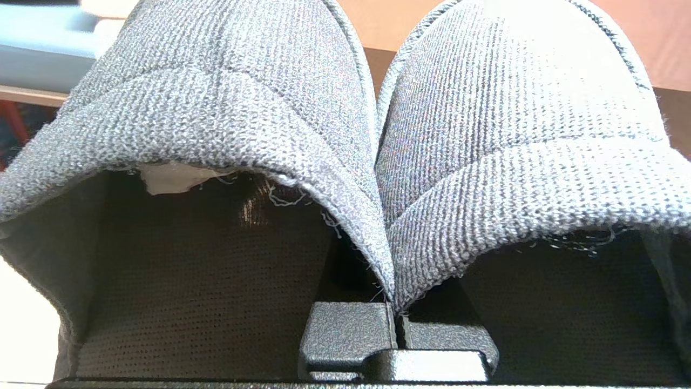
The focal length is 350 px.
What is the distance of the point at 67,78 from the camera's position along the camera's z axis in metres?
0.674
